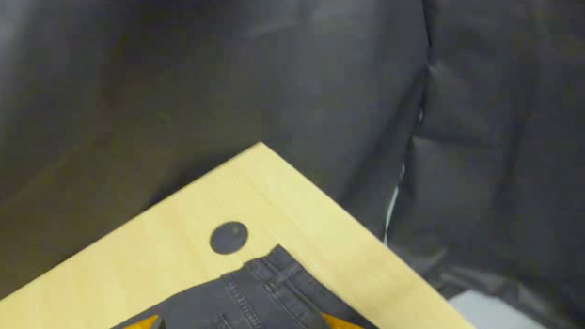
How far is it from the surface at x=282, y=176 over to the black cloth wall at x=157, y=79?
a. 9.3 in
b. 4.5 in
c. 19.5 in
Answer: a. 9.3 in
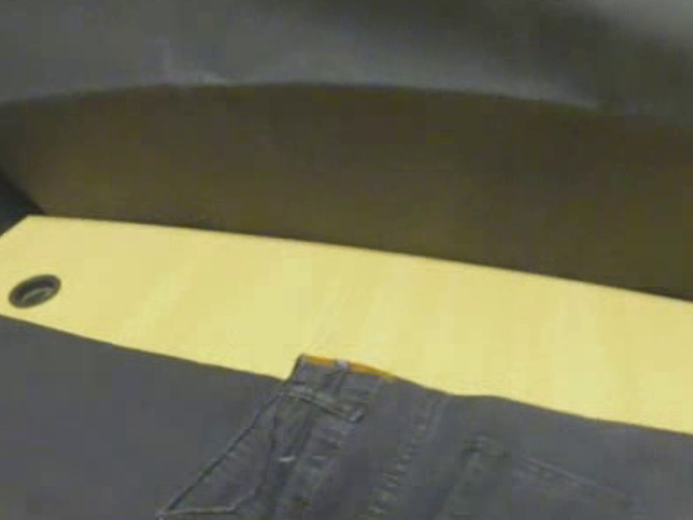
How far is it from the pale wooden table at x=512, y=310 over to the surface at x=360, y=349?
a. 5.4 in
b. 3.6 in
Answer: a. 5.4 in
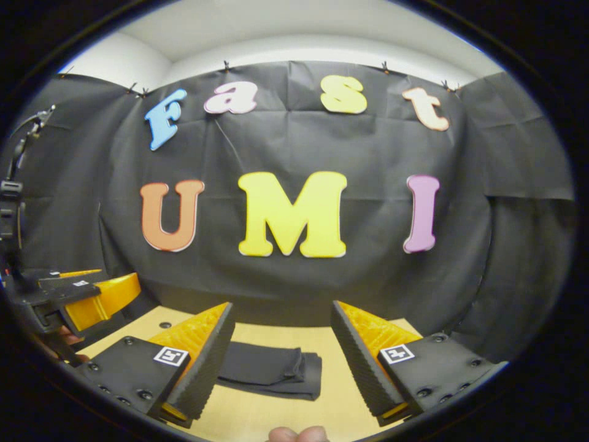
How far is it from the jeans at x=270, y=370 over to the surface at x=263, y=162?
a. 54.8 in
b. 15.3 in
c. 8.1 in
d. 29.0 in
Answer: d. 29.0 in
